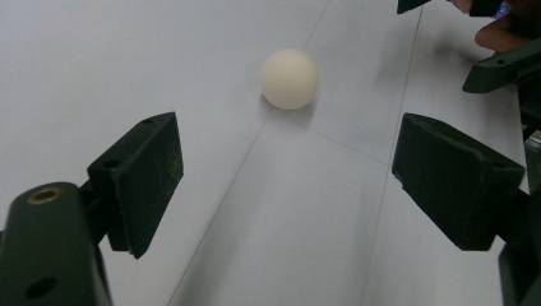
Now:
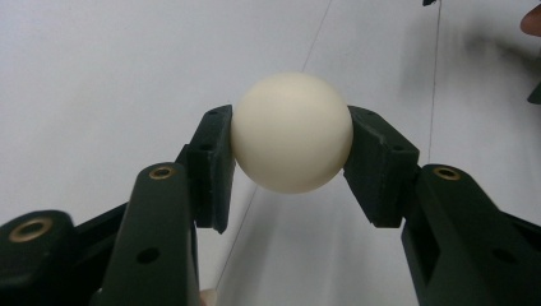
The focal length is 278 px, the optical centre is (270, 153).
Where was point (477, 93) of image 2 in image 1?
[439, 90]
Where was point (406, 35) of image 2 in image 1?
[387, 38]
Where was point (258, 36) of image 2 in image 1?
[264, 26]
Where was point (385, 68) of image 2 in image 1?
[367, 62]
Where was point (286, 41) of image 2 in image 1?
[287, 32]
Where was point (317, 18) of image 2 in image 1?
[314, 17]
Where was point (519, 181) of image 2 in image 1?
hidden
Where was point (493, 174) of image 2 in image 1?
hidden
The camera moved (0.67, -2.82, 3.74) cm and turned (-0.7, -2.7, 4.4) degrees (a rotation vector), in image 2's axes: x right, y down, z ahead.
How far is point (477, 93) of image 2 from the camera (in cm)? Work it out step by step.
In image 1: (439, 90)
Lens distortion: small
Corrected for the turn = (439, 90) rotated by (0.7, 2.7, -4.4) degrees = (452, 71)
Parallax in x = 452 − 477 = -25 px
Pixels from centre = 452 − 270 = 182 px
Depth = (focal length × move right − pixels from centre × move ahead) / parallax = (278 × 0.67 − 182 × 3.74) / (-25) = (186.26 − 680.68) / (-25) = -494.42 / (-25) = 19.8 cm
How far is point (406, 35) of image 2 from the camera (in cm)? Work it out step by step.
In image 1: (387, 38)
Lens distortion: small
Corrected for the turn = (387, 38) rotated by (0.7, 2.7, -4.4) degrees = (394, 22)
Parallax in y = 22 − 35 = -13 px
Pixels from centre = 22 − 153 = -131 px
Depth = (focal length × move down − pixels from centre × move ahead) / parallax = (278 × (-2.82) − (-131) × 3.74) / (-13) = (-783.96 − (-489.94)) / (-13) = -294.02 / (-13) = 22.6 cm
